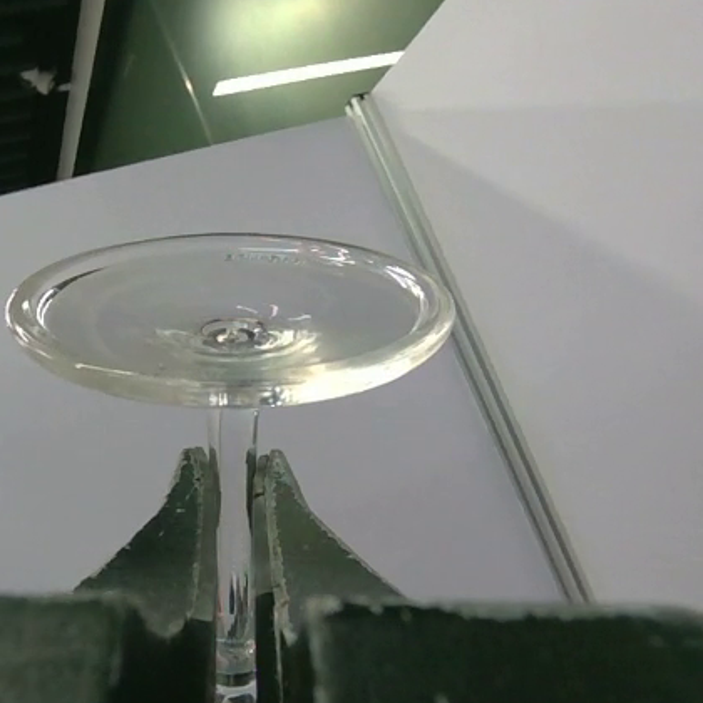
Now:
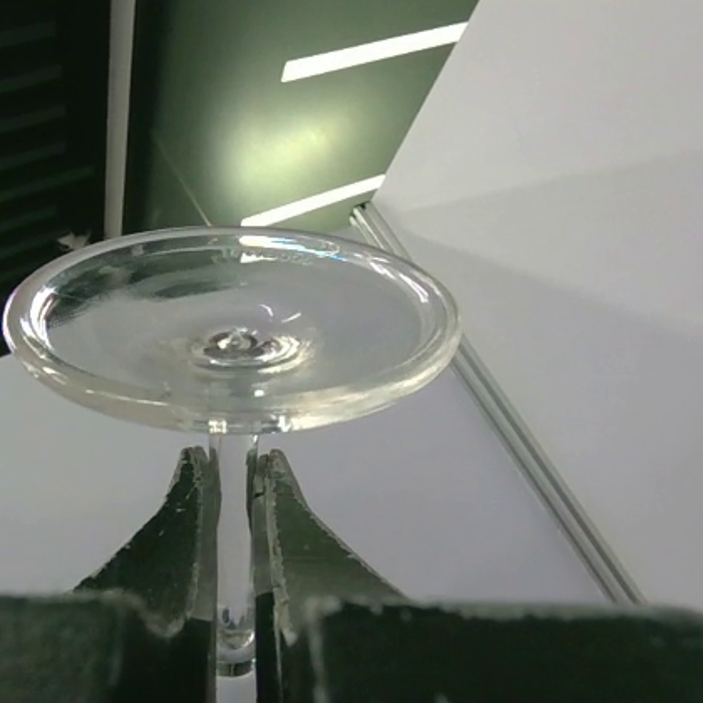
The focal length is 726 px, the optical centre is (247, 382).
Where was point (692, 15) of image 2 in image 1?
out of view
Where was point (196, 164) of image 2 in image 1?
[183, 13]
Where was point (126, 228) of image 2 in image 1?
[98, 71]
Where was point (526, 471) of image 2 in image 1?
[476, 389]
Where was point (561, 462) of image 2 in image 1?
[510, 386]
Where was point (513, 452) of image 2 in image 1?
[467, 369]
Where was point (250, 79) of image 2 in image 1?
out of view
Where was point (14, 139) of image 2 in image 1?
out of view
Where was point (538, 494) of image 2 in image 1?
[483, 412]
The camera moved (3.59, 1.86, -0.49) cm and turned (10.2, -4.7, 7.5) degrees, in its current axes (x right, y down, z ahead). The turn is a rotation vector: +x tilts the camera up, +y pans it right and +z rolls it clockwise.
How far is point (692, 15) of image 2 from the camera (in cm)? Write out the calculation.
Match in image 1: out of view, so can't triangulate
Depth by eye: about 60.9 cm
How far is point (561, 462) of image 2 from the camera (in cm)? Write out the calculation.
Match in image 1: (510, 386)
Lens distortion: small
Without the rotation = (510, 386) rotated by (-10.2, 4.7, -7.5) degrees = (590, 478)
Parallax in x = 590 - 561 = 29 px
Pixels from centre = 590 - 247 = 343 px
Depth = (focal length * move right - pixels from centre * move ahead) / parallax = (726 * 3.59 - 343 * (-0.49)) / 29 = (2606.34 - (-168.07)) / 29 = 2774.41 / 29 = 95.7 cm
